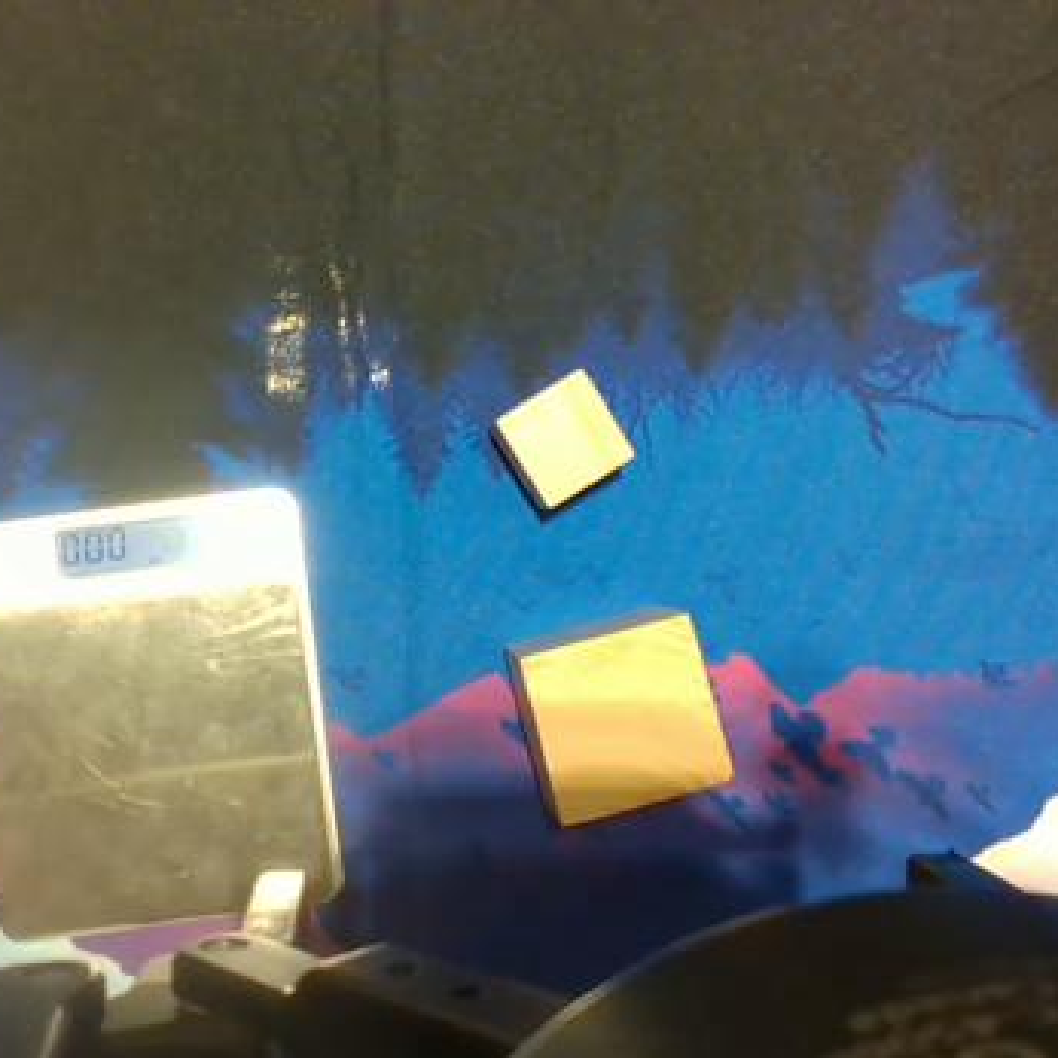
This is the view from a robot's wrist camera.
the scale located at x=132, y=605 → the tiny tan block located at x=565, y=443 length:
13.7 cm
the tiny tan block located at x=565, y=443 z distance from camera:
39.5 cm
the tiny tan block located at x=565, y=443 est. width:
3.1 cm
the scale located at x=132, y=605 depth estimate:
41.3 cm
